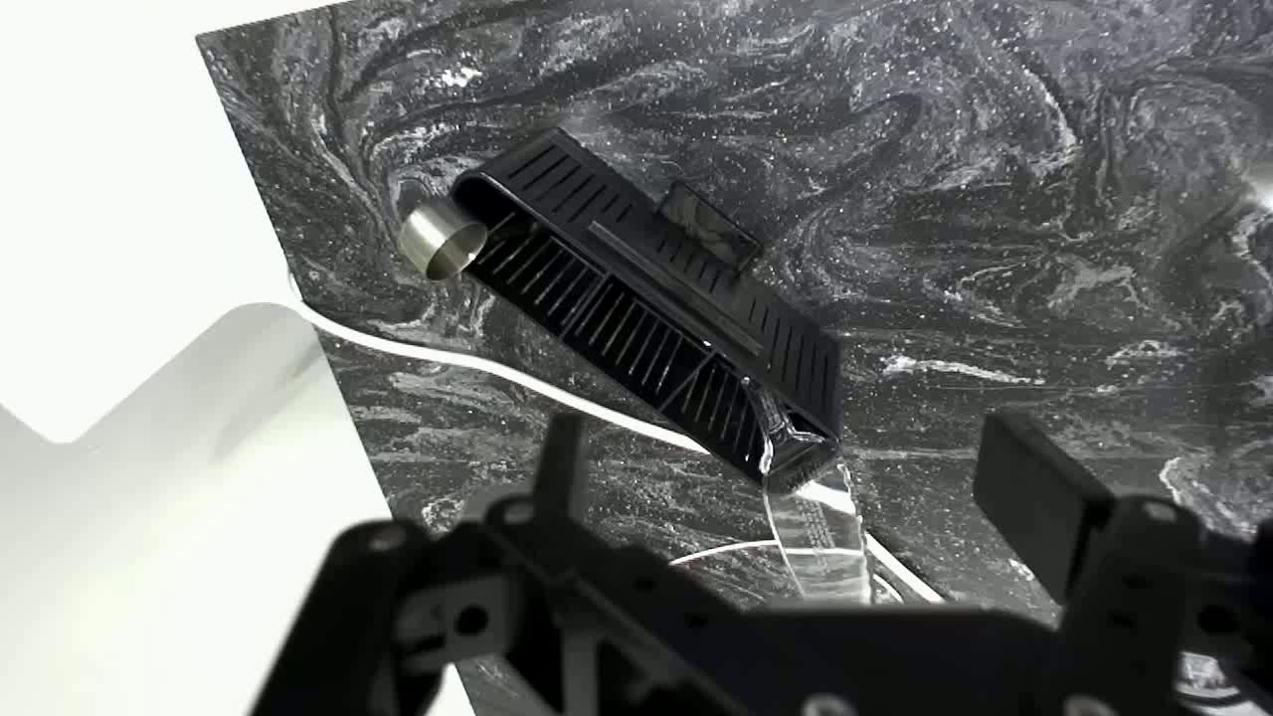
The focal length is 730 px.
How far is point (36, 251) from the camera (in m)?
0.607
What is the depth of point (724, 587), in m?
0.649
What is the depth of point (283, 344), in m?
0.696
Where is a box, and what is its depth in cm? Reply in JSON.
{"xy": [676, 283], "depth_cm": 42.2}
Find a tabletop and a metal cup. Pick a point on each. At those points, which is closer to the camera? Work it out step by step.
Tabletop: pixel (995, 299), depth ≈ 47.1 cm
Metal cup: pixel (430, 231), depth ≈ 38.6 cm
Comparison: 38.6 < 47.1
Closer to the camera: metal cup
